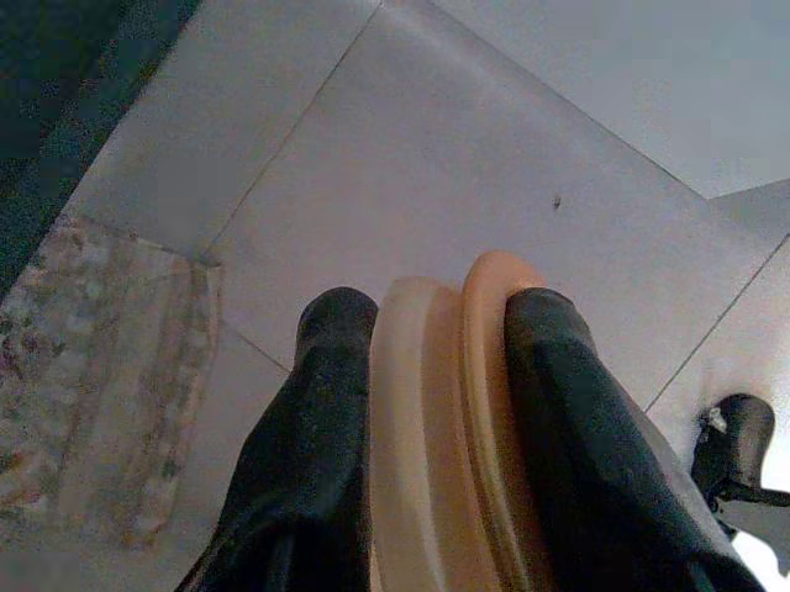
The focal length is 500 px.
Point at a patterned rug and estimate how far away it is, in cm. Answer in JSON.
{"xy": [87, 384], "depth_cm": 62.6}
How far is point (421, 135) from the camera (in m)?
0.624
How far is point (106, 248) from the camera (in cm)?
62.2
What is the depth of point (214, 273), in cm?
63.5
